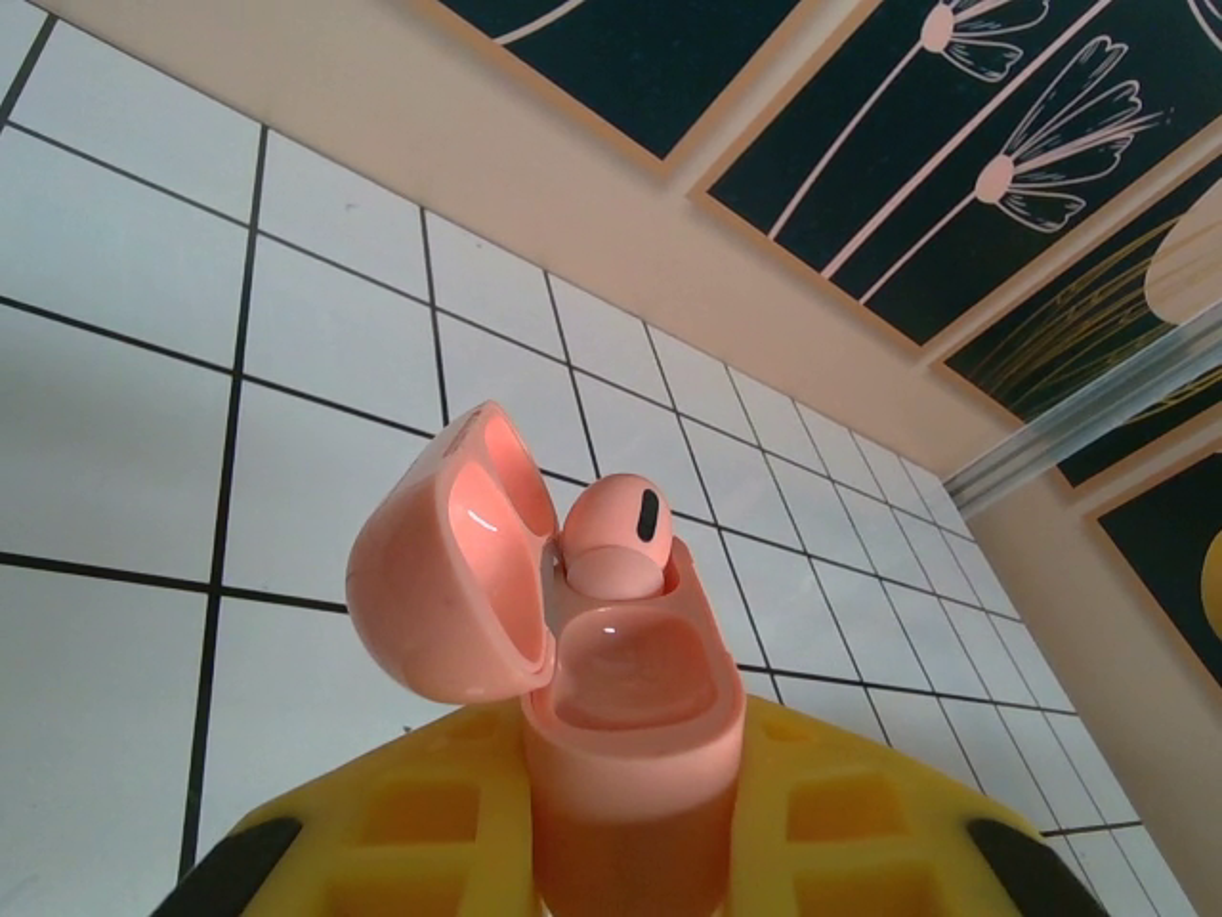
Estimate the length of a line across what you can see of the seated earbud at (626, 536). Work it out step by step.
Actual size ~ 1.5 cm
Edges: (562, 536), (673, 536)
Size in pixels = 673 - 562 = 111 px
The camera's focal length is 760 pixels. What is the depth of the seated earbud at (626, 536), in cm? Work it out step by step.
Distance = focal length * actual size / size in pixels = 760 * 1.5 / 111 = 10.3 cm
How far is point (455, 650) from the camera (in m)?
0.066
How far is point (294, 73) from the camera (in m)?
0.410
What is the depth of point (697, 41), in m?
0.445
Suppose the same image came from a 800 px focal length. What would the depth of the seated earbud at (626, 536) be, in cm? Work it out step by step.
Distance = focal length * actual size / size in pixels = 800 * 1.5 / 111 = 10.8 cm
